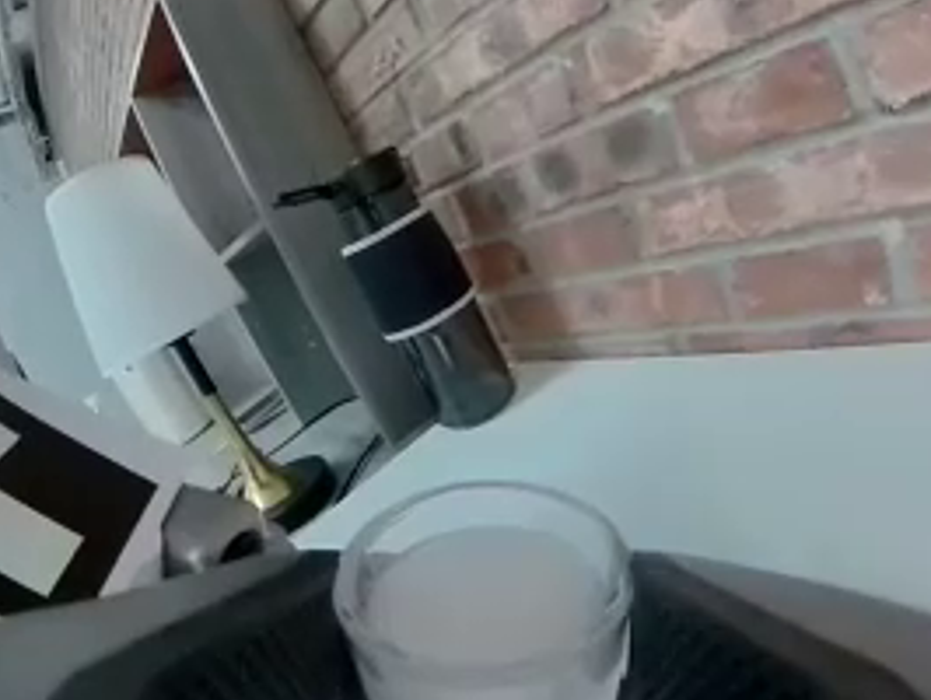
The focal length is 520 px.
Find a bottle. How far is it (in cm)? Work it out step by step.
Location: (400, 253)
Edge pixels: (375, 314), (456, 253)
Size in pixels = √((456 − 375)² + (314 − 253)²) = 101 px
Actual size ≈ 8.6 cm
Distance from the camera = focal length × actual size ÷ size in pixels = 520 × 8.6 ÷ 101 = 44.3 cm
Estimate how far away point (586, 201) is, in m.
0.408
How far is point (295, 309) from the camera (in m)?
0.729
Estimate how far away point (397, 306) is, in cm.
43.6
